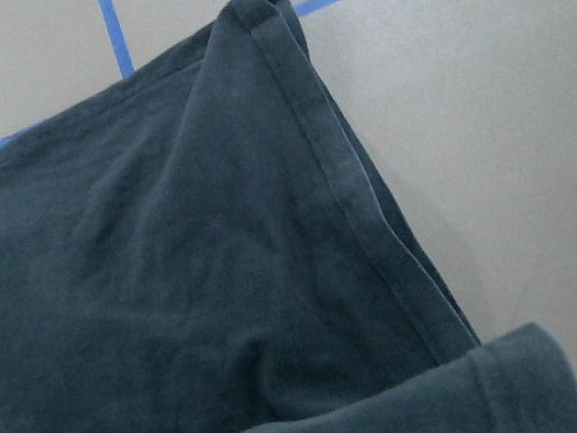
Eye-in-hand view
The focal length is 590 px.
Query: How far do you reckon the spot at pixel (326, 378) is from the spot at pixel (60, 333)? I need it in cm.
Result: 16 centimeters
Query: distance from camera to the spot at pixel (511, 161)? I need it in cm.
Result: 34 centimeters
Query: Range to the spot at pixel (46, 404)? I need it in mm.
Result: 331 millimeters
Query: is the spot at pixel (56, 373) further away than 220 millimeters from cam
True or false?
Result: True
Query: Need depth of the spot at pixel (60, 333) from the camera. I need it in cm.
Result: 34 centimeters
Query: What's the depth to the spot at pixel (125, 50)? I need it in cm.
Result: 41 centimeters
